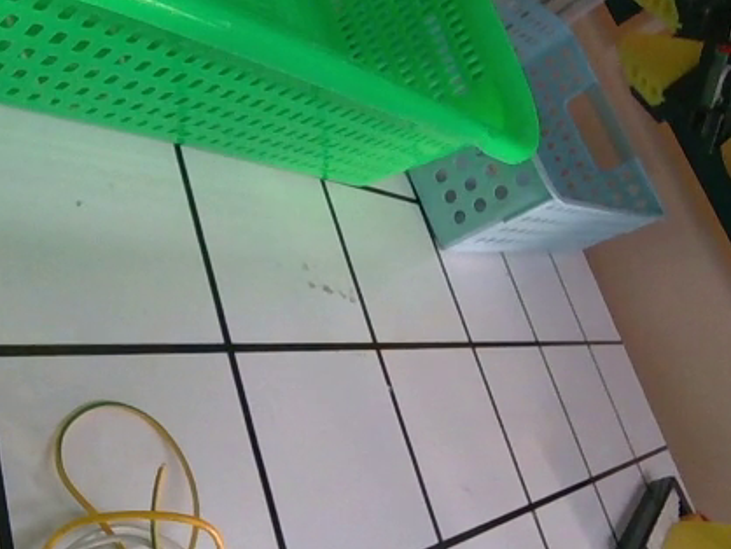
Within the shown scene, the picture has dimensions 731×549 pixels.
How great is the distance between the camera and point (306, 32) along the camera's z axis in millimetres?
433

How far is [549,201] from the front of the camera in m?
0.406

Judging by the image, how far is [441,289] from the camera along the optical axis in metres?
0.432

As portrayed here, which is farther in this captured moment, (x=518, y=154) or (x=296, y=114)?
(x=518, y=154)

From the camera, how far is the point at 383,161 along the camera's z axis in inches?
13.89

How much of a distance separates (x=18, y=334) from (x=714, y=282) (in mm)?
653

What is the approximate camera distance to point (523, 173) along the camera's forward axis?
409mm

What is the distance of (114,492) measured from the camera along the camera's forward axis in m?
0.206

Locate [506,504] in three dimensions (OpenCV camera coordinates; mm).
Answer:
(77, 126, 380)

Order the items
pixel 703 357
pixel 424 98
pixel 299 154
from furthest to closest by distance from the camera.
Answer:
pixel 703 357
pixel 299 154
pixel 424 98

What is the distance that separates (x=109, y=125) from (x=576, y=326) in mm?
439

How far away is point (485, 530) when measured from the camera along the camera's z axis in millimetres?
354

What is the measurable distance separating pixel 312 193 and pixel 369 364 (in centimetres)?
9.6

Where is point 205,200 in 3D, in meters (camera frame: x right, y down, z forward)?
(-0.070, -0.032, 0.299)

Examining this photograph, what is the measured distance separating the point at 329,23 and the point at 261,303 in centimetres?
23.0

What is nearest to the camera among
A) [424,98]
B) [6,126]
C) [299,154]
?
[6,126]

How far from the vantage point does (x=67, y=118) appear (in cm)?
24.7

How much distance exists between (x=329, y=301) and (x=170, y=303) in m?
0.097

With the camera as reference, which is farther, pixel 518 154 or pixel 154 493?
pixel 518 154

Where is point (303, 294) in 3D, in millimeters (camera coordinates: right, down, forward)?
(-29, 9, 323)

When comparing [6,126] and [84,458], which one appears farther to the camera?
[6,126]

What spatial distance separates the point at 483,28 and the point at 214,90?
0.212 metres

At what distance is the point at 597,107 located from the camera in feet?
2.179
